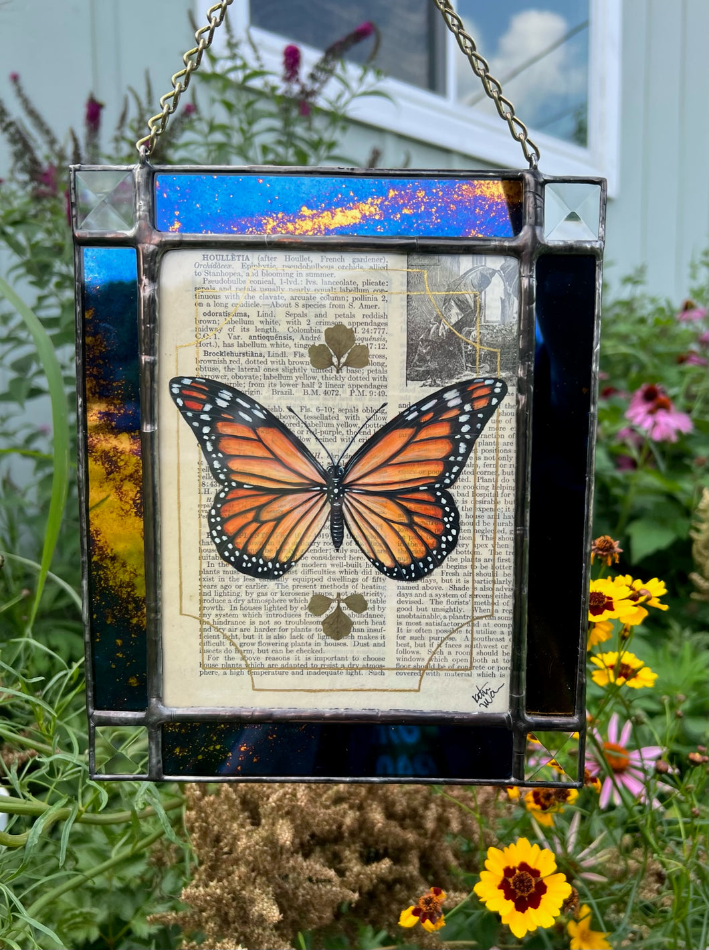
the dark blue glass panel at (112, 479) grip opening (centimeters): 2.0
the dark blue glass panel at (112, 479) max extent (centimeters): 17.5
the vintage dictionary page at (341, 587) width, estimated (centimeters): 13.5
